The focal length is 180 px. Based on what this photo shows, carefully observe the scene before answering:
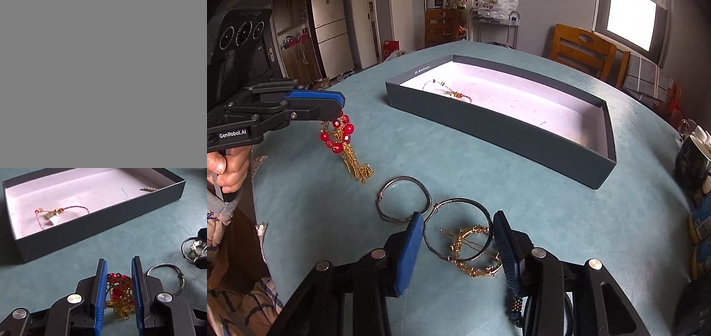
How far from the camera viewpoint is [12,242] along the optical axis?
0.778ft

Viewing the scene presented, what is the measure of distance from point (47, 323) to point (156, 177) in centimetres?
35.4

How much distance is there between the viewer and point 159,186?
341 millimetres

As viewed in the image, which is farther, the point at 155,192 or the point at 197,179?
the point at 197,179

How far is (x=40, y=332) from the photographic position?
7.4cm

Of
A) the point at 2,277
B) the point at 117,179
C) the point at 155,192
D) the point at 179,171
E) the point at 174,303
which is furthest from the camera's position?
the point at 179,171

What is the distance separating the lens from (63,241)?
0.735 ft

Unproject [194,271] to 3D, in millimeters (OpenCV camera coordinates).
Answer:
(114, 28, 209)

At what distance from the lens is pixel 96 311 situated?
8.1cm

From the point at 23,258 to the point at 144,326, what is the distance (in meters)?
0.18

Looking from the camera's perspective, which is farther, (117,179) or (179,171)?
(179,171)

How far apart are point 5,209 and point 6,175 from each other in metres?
0.15

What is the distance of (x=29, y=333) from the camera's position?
7.2cm

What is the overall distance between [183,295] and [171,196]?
18.2 centimetres

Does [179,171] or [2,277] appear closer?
[2,277]

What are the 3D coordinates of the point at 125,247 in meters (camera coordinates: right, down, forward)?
(0.029, -0.005, 0.237)

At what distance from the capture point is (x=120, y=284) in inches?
5.41

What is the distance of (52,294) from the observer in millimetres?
190

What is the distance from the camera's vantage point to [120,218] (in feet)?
0.84

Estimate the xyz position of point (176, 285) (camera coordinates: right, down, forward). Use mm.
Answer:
(83, 42, 197)

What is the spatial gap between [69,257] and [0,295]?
3.90 inches

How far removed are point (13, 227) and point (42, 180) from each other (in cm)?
16.2

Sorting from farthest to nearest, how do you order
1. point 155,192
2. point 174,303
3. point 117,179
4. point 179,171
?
point 179,171 → point 117,179 → point 155,192 → point 174,303
